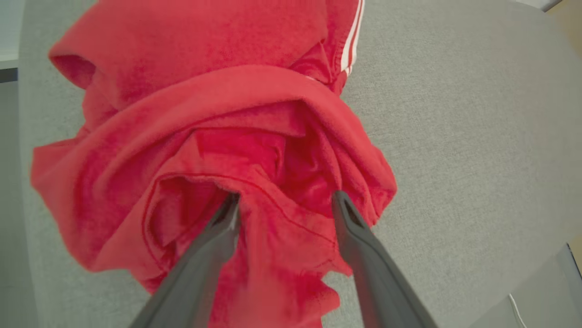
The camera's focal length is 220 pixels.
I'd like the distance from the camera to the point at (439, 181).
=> 20.1 centimeters
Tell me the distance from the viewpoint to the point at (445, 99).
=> 22.8 centimeters
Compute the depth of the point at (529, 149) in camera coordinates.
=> 23.9 centimeters
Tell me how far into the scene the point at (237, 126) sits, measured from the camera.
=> 10.1 centimeters
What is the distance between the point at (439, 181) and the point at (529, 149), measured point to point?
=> 14.6 centimeters
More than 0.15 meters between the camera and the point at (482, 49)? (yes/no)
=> yes
